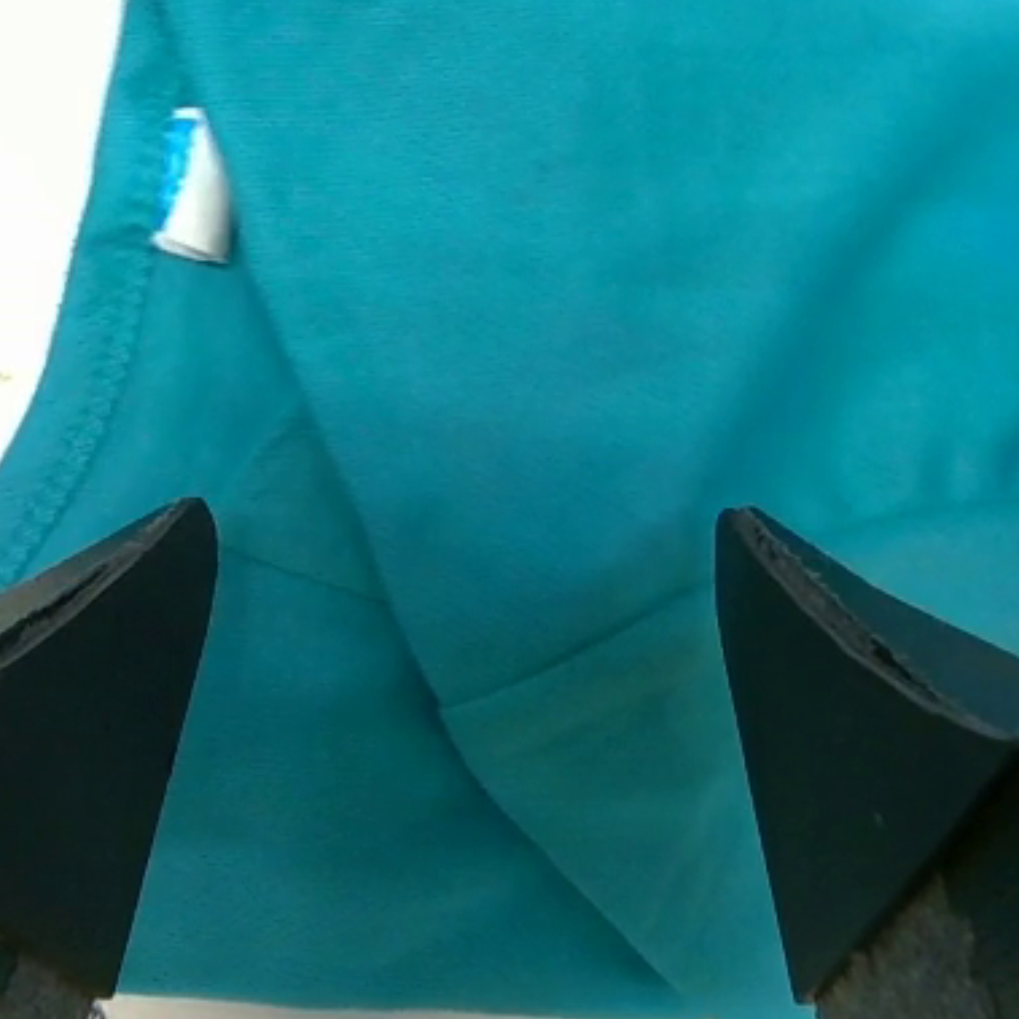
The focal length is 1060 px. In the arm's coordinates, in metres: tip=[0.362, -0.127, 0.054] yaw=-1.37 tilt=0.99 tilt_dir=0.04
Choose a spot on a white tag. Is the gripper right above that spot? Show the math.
White tag: pixel (194, 229)
Going straight down, the gripper lands at: (442, 519)
Error right in the image ~ -0.040 m
Error up in the image ~ 0.048 m
Image right, in the arm's axes = (cos(yaw), sin(yaw)) = (cos(-1.37), sin(-1.37)) = (0.199, -0.980)
Image up, in the arm's axes = (-sin(yaw), cos(yaw)) = (0.980, 0.199)
Move = error right * image right + error up * image up = -0.040 * (0.199, -0.980) + 0.048 * (0.980, 0.199) = (0.039, 0.049) m
New position = tip + move = (0.362, -0.127) + (0.039, 0.049) = (0.401, -0.078) m
Length of the move = sqrt(0.039**2 + 0.049**2) = 0.063 m
Lined up (within 0.02 m)? 0.063 >= 0.02, so no
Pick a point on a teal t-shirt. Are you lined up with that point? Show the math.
Teal t-shirt: pixel (649, 221)
Going straight down, the gripper lands at: (442, 519)
Error right in the image ~ 0.035 m
Error up in the image ~ 0.051 m
Image right, in the arm's axes = (cos(yaw), sin(yaw)) = (cos(-1.37), sin(-1.37)) = (0.199, -0.980)
Image up, in the arm's axes = (-sin(yaw), cos(yaw)) = (0.980, 0.199)
Move = error right * image right + error up * image up = 0.035 * (0.199, -0.980) + 0.051 * (0.980, 0.199) = (0.057, -0.024) m
New position = tip + move = (0.362, -0.127) + (0.057, -0.024) = (0.419, -0.151) m
Length of the move = sqrt(0.057**2 + (-0.024)**2) = 0.062 m
Lined up (within 0.02 m)? 0.062 >= 0.02, so no
